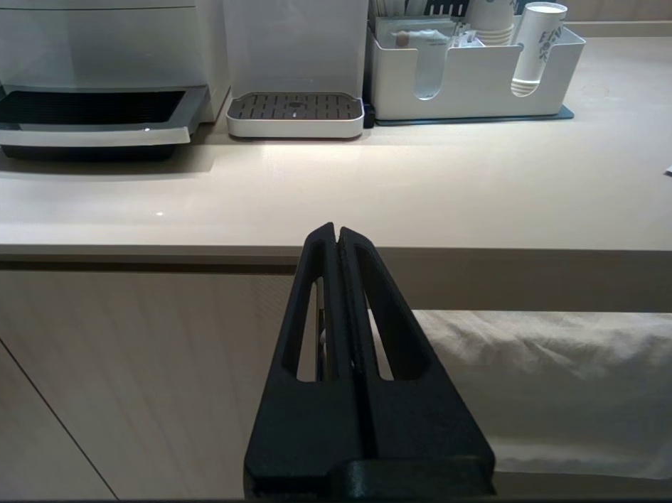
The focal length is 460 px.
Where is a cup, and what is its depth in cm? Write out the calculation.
Location: (532, 65)
Opposite edges: (516, 38), (550, 49)
Size in the image = √((550 − 516)² + (49 − 38)²) = 36 px
Actual size ≈ 4.7 cm
Depth = focal length × actual size ÷ size in the image = 460 × 4.7 ÷ 36 = 60.1 cm
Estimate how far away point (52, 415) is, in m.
0.716
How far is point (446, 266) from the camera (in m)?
0.475
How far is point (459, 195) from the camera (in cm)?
52.4
